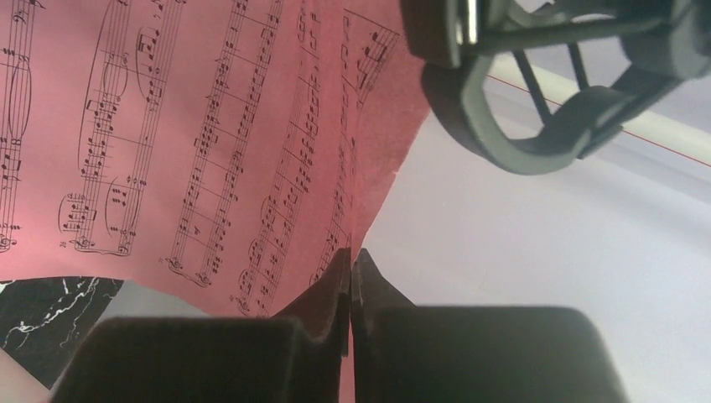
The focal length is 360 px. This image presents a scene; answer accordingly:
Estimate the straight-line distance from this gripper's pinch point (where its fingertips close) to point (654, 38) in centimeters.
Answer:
11.6

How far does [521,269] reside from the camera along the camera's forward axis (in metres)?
0.349

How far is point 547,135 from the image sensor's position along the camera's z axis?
8.4 centimetres

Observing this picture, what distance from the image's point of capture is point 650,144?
0.357 metres

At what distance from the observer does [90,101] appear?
0.210 metres

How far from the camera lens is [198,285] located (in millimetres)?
240

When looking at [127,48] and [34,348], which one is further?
[34,348]

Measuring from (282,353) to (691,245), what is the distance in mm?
447

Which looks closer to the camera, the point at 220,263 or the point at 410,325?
the point at 410,325

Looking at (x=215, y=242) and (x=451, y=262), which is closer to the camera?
(x=215, y=242)

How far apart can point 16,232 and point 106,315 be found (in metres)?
0.169

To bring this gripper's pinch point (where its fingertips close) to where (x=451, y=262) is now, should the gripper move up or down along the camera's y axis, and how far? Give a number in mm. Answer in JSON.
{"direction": "down", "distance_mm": 37}

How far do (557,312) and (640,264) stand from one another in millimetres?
397

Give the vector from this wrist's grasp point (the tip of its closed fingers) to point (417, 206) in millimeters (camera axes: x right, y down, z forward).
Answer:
(66, -17, 232)

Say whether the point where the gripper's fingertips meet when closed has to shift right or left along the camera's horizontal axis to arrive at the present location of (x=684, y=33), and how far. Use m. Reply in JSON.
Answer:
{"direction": "right", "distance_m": 0.048}

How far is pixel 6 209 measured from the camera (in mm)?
201

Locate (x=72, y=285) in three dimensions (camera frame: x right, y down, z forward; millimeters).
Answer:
(-232, 65, 294)

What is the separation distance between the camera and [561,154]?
81mm

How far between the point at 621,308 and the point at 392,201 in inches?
9.19

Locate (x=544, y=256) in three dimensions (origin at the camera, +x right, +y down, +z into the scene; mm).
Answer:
(183, 50, 351)

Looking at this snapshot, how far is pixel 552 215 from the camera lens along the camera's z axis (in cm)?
36.3

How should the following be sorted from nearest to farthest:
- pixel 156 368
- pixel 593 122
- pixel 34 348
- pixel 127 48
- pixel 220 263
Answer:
pixel 156 368 → pixel 593 122 → pixel 127 48 → pixel 220 263 → pixel 34 348

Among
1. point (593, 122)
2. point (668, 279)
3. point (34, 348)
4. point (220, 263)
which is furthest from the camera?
point (668, 279)

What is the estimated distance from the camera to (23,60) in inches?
7.27

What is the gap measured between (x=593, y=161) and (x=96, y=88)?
0.432 meters

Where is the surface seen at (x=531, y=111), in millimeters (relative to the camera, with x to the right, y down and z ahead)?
(193, -103, 396)

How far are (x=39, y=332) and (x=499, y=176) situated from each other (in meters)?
0.434
